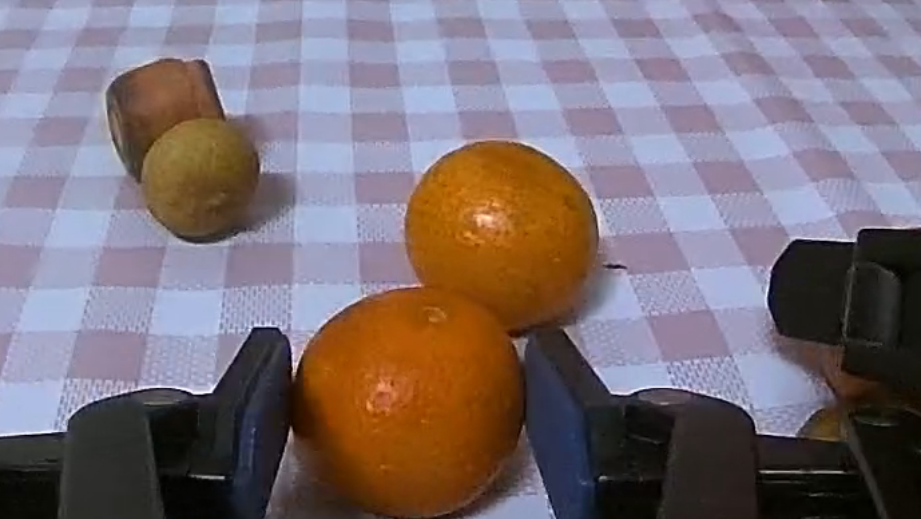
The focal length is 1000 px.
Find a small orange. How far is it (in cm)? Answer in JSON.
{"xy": [407, 393], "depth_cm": 13.5}
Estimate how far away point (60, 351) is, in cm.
18.9
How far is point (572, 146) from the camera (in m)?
0.261
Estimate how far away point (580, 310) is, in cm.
20.5
